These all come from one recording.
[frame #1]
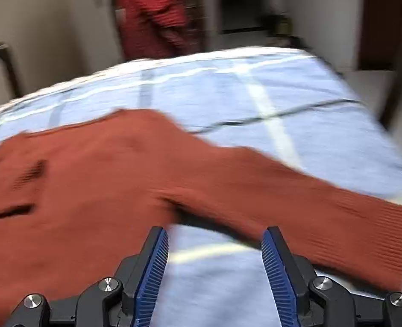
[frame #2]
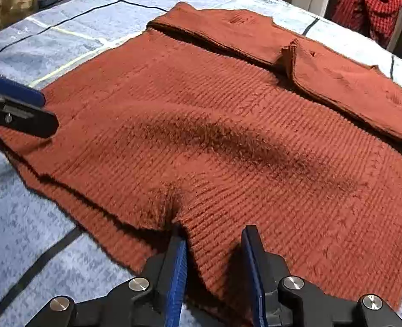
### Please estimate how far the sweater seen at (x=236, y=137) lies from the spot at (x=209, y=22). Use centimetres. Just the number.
22.0

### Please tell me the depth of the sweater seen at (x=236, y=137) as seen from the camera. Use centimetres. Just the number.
17.0

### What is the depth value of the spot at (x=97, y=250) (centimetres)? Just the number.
12.6

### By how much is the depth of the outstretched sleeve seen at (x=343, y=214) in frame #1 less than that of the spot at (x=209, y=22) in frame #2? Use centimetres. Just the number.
12.1

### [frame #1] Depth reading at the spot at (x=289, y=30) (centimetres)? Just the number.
269.6

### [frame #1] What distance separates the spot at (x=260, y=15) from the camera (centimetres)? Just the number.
311.5

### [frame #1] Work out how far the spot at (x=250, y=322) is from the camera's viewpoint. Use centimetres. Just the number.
14.8

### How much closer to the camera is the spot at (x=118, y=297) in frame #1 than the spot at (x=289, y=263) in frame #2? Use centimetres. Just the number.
4.8

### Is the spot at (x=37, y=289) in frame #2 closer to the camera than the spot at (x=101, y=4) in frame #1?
Yep.

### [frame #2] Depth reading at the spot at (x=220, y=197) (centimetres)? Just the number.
14.1

